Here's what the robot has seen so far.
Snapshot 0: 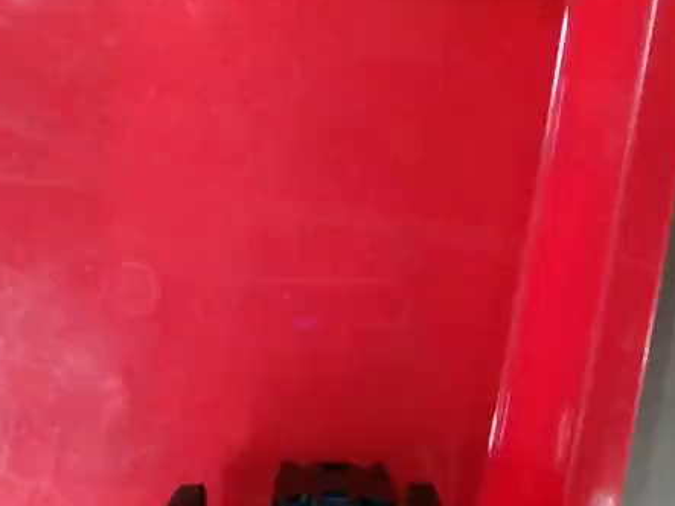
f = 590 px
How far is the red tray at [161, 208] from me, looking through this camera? 167 mm
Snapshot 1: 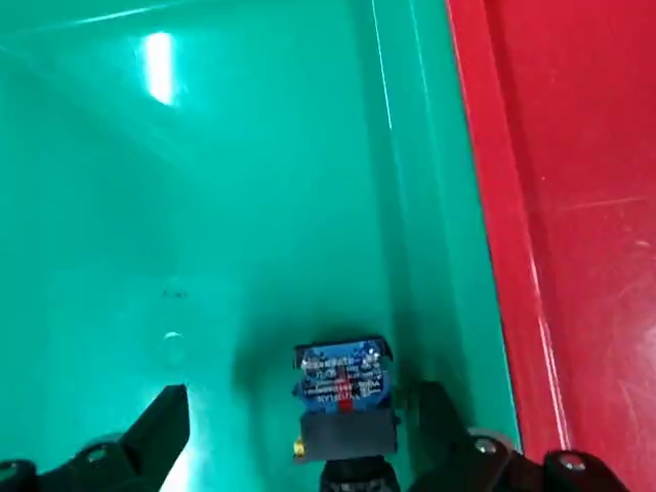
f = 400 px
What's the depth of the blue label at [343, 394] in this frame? 140 mm
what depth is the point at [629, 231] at 164 mm
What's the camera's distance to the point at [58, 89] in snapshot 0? 169 mm
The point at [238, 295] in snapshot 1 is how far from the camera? 176 mm
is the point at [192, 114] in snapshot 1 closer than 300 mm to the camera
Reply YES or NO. YES
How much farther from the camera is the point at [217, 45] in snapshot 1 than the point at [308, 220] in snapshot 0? 28 mm
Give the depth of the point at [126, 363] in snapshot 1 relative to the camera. 177 mm
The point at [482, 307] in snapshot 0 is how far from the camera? 167 mm
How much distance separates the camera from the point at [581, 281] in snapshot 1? 162 mm
